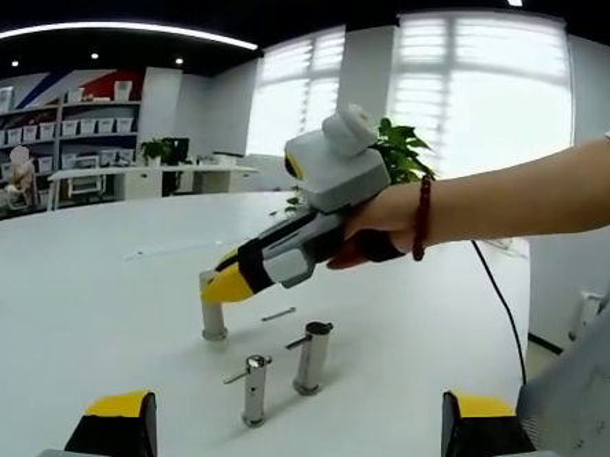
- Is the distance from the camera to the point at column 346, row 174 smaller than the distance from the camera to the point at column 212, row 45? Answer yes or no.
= yes
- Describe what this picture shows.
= A person's hand holds a grey and yellow gripper device at an upright metal cylinder on a white table, with two more metal cylinders nearby and shelves, plants and bright windows in the background.
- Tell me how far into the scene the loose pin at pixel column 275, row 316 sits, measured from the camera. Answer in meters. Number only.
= 0.34
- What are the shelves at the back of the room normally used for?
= storing things
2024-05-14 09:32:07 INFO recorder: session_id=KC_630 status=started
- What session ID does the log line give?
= The session ID in the log line is KC_630.
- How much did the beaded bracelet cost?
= The photo doesn't show what the bracelet cost, so I can't tell.
